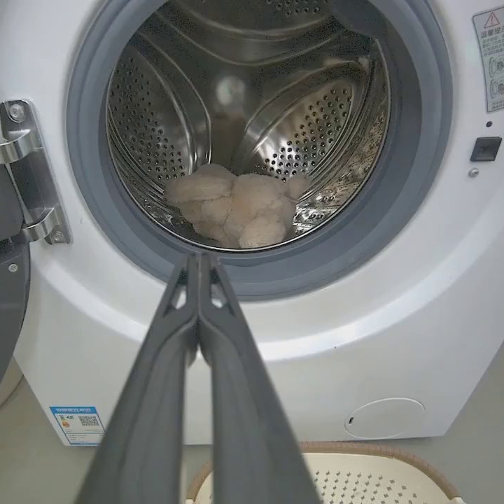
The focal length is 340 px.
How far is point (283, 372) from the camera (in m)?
0.43
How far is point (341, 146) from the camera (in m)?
0.68
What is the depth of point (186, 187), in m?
0.54
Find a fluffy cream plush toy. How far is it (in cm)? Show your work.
Pixel: (238, 208)
Endpoints: (166, 199), (294, 214)
Size in pixels = sqrt((294 - 166)**2 + (214 - 199)**2) = 129 px
Actual size ~ 20.6 cm
Depth = focal length * actual size / size in pixels = 340 * 20.6 / 129 = 54.3 cm
